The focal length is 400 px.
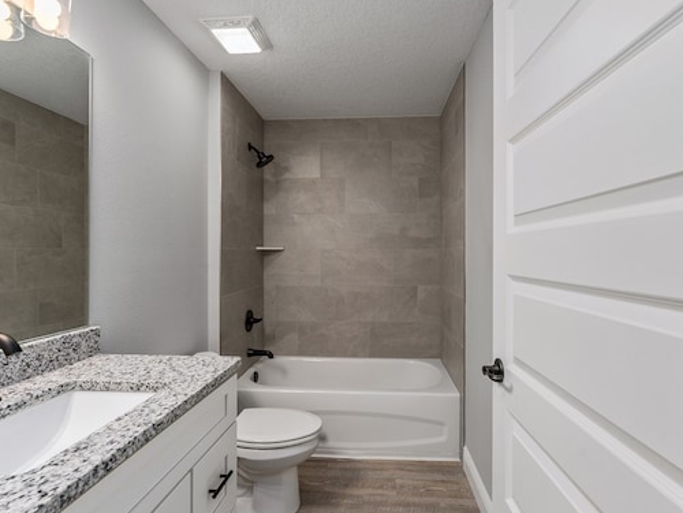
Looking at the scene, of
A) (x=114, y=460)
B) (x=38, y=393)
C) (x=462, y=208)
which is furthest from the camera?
(x=462, y=208)

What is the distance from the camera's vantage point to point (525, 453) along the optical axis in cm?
97

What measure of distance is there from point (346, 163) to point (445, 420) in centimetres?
210

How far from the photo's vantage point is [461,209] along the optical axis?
97.9 inches

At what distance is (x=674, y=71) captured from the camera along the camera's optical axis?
0.51m

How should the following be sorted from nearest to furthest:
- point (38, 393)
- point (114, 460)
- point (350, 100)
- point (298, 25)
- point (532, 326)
point (114, 460) → point (532, 326) → point (38, 393) → point (298, 25) → point (350, 100)

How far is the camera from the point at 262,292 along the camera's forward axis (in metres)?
3.42

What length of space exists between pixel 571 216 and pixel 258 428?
1.85 metres

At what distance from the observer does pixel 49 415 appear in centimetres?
110

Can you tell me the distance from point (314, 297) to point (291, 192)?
35.9 inches

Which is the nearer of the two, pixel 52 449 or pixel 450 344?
pixel 52 449

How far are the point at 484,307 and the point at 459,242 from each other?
0.66m

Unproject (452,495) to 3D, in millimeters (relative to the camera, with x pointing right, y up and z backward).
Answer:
(598, -1277, -2109)

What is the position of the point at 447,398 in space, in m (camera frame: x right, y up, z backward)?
(0.67, -0.89, -2.48)

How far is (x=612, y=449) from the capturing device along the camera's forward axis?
626mm

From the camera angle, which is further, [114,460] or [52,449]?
[52,449]

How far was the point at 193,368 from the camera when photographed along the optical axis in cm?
131

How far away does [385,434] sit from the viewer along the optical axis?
2.52m

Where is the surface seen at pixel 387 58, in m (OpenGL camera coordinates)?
(0.27, 1.15, -2.33)

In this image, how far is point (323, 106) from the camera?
310 centimetres

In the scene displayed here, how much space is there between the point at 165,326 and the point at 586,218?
191 centimetres

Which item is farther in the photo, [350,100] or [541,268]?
[350,100]

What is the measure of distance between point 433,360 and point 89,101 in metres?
2.77
